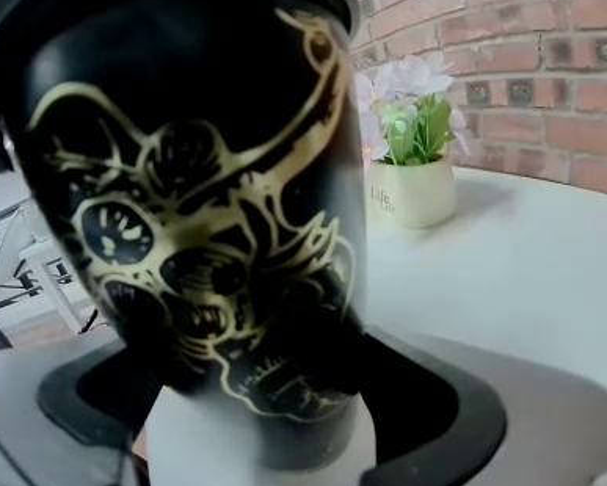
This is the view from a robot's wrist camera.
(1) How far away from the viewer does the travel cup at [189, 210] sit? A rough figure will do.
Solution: 0.05 m
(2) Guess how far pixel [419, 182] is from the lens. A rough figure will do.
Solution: 0.26 m
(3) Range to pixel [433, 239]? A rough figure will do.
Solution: 0.27 m
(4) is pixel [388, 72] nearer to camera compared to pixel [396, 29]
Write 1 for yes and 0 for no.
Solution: 1
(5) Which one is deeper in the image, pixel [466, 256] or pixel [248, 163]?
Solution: Pixel [466, 256]
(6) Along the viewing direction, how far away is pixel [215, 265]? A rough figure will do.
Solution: 0.06 m
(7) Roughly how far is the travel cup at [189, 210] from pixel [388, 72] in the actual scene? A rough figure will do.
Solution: 0.26 m
